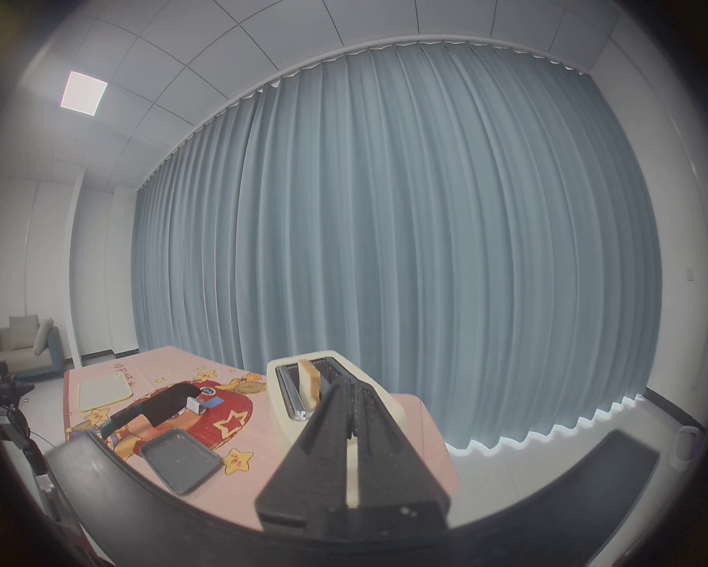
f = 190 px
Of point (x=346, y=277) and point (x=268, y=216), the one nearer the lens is point (x=346, y=277).
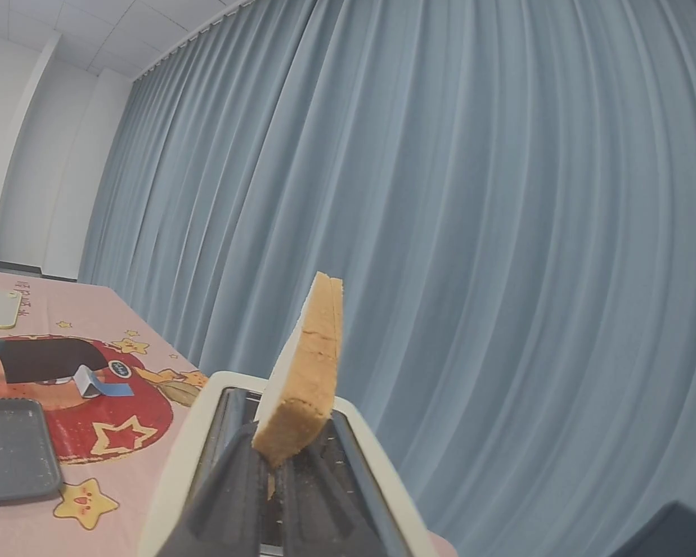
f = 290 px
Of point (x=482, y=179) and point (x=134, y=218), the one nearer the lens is point (x=482, y=179).
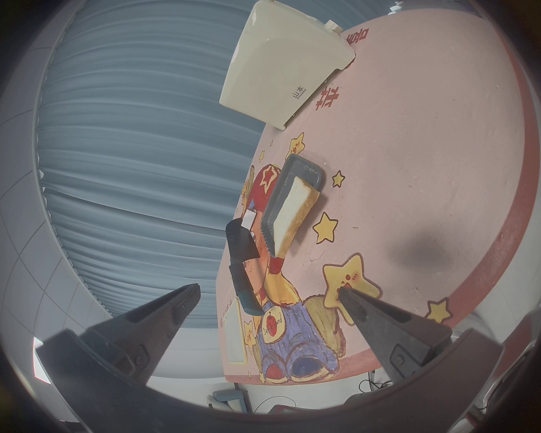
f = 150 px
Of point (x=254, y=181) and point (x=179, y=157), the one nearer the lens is point (x=254, y=181).
